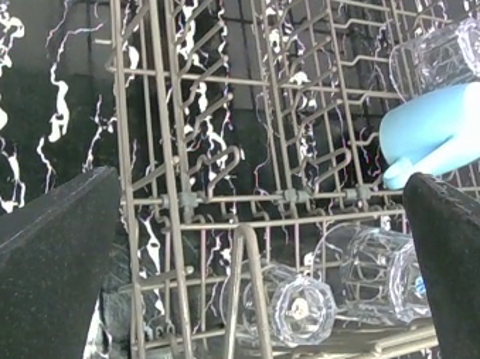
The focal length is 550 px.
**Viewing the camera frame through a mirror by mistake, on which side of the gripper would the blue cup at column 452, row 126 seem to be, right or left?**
left

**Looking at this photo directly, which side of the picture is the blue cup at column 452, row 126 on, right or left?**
right

